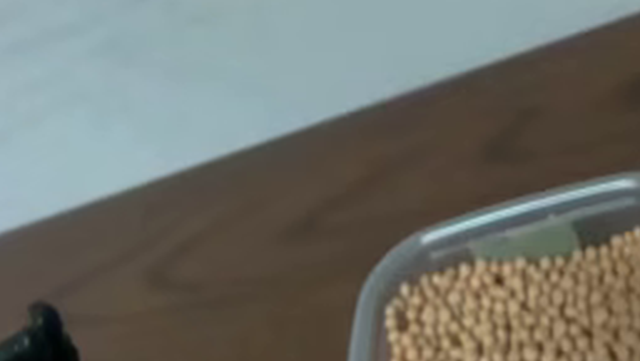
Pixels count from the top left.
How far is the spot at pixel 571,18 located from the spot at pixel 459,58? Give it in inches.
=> 3.3 in
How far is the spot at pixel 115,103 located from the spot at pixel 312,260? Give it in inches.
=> 8.1 in
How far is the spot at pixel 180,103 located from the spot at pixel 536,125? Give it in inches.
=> 10.4 in
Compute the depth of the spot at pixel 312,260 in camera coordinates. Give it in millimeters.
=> 512 mm
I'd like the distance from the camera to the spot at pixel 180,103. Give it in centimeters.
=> 61.1 cm
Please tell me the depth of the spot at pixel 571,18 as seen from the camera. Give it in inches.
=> 20.9 in
